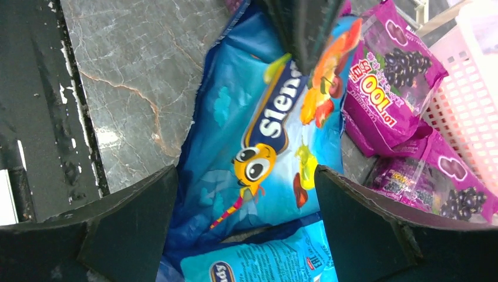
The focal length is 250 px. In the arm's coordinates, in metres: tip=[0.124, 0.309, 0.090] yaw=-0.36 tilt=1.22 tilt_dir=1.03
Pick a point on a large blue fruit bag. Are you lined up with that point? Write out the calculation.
Large blue fruit bag: at (266, 129)
Where the gripper would land, going straight down: (238, 173)
Gap right in the image ≈ 0.009 m
Gap up in the image ≈ 0.022 m
Image right, in the arm's axes = (cos(yaw), sin(yaw)) = (cos(-0.36), sin(-0.36)) = (0.936, -0.352)
Image up, in the arm's axes = (-sin(yaw), cos(yaw)) = (0.352, 0.936)
Move = gap right * image right + gap up * image up = 0.009 * (0.936, -0.352) + 0.022 * (0.352, 0.936) = (0.016, 0.017) m
Goal = tip + move = (0.124, 0.309) + (0.016, 0.017) = (0.140, 0.326) m
Distance to move = sqrt(0.016^2 + 0.017^2) = 0.023 m
Lined up (within 0.02 m)? 0.023 >= 0.02, so no
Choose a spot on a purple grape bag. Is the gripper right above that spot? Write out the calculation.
Purple grape bag: at (398, 73)
Where the gripper would land, going straight down: (238, 173)
Gap right in the image ≈ 0.200 m
Gap up in the image ≈ 0.129 m
Image right, in the arm's axes = (cos(yaw), sin(yaw)) = (cos(-0.36), sin(-0.36)) = (0.936, -0.352)
Image up, in the arm's axes = (-sin(yaw), cos(yaw)) = (0.352, 0.936)
Move = gap right * image right + gap up * image up = 0.200 * (0.936, -0.352) + 0.129 * (0.352, 0.936) = (0.233, 0.050) m
Goal = tip + move = (0.124, 0.309) + (0.233, 0.050) = (0.357, 0.359) m
Distance to move = sqrt(0.233^2 + 0.050^2) = 0.238 m
Lined up (within 0.02 m)? 0.238 >= 0.02, so no
